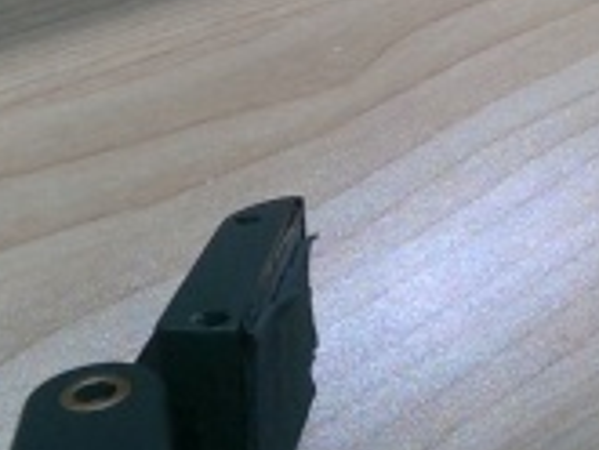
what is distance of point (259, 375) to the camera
Depth: 7.8cm.
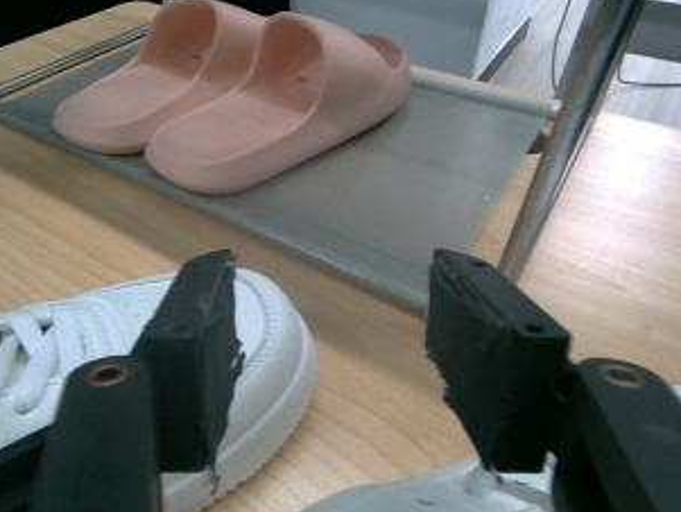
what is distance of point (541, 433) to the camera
Depth: 7.8cm.
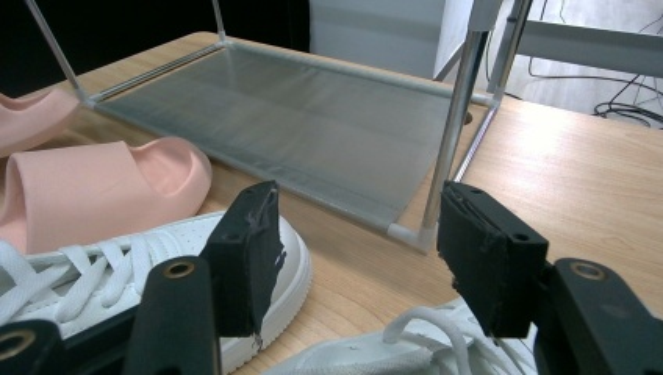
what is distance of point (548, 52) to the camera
Depth: 143.7cm.
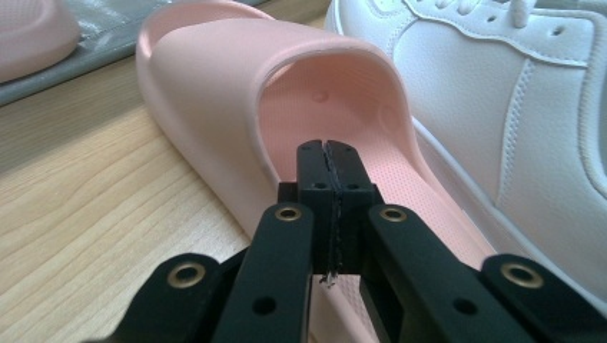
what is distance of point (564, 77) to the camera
Depth: 11.8cm.
